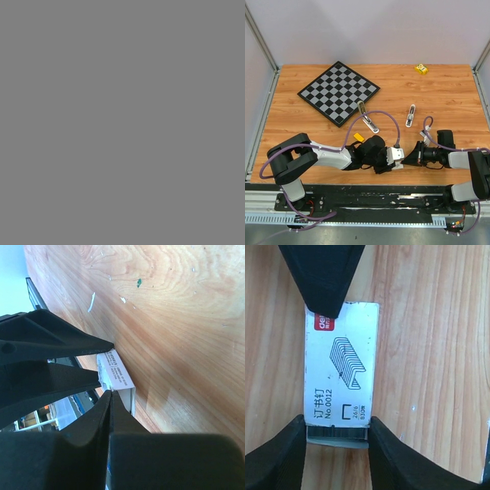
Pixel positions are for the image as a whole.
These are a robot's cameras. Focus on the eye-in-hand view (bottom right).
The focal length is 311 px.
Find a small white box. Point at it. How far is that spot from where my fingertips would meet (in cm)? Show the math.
Where the fingertips would meet: pixel (336, 421), depth ≈ 14.9 cm
Small white box: pixel (342, 369), depth ≈ 13.4 cm
Forward = object depth − fingertip depth = 13.4 − 14.9 = -1.5 cm
Right of the fingertips ≈ 0.3 cm
Down from the fingertips ≈ -2.4 cm
Total distance = √(forward² + right² + down²) = √((-1.5)² + 0.3² + (-2.4)²) = 2.8 cm
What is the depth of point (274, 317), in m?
0.154
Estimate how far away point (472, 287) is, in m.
0.155
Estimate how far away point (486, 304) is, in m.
0.155
